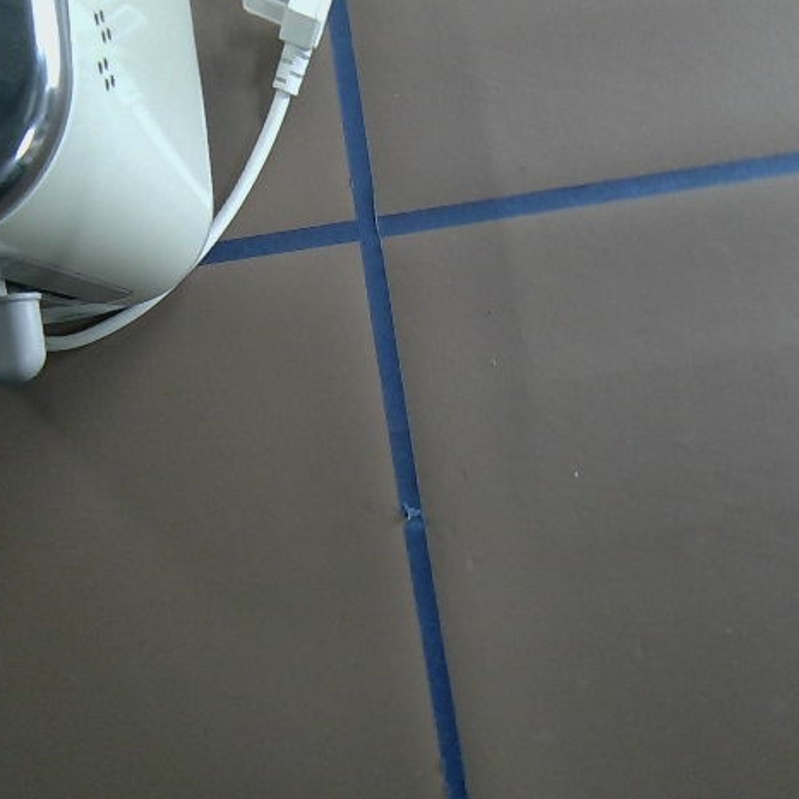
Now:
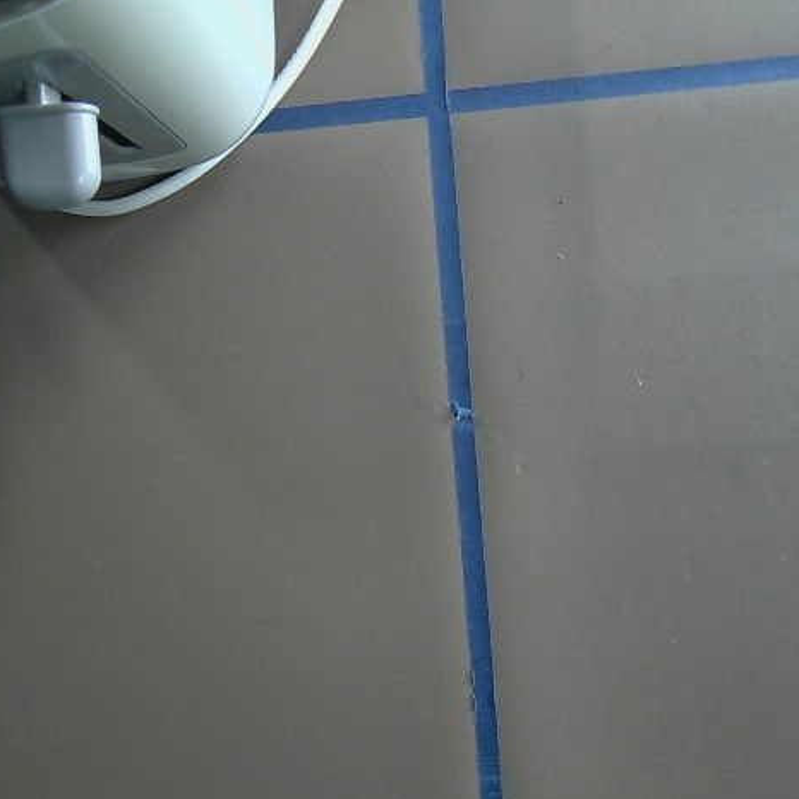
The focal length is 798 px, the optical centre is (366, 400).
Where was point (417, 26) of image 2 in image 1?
[345, 159]
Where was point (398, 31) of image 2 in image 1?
[328, 165]
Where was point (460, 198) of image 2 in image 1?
[396, 313]
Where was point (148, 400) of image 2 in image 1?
[114, 520]
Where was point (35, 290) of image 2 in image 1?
[2, 423]
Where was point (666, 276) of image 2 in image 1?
[592, 375]
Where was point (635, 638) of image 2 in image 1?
[592, 720]
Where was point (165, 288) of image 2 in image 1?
[125, 414]
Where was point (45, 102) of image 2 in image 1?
out of view
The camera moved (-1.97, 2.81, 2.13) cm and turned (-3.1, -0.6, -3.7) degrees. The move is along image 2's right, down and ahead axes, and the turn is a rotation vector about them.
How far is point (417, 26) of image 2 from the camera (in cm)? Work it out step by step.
In image 1: (345, 159)
Lens distortion: small
With the camera's turn undone = (345, 159) rotated by (3.1, 0.6, 3.7) degrees = (370, 111)
Disparity in y = 111 - 26 = 85 px
Pixels from centre = 111 - 400 = -289 px
Depth = (focal length · move down - pixels from centre · move ahead) / disparity = (798 · 2.81 - (-289) · 2.13) / 85 = (2242.38 - (-615.57)) / 85 = 2857.95 / 85 = 33.6 cm
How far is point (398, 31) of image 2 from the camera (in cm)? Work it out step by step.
In image 1: (328, 165)
Lens distortion: small
With the camera's turn undone = (328, 165) rotated by (3.1, 0.6, 3.7) degrees = (353, 116)
Disparity in y = 116 - 31 = 85 px
Pixels from centre = 116 - 400 = -284 px
Depth = (focal length · move down - pixels from centre · move ahead) / disparity = (798 · 2.81 - (-284) · 2.13) / 85 = (2242.38 - (-604.92)) / 85 = 2847.3 / 85 = 33.5 cm
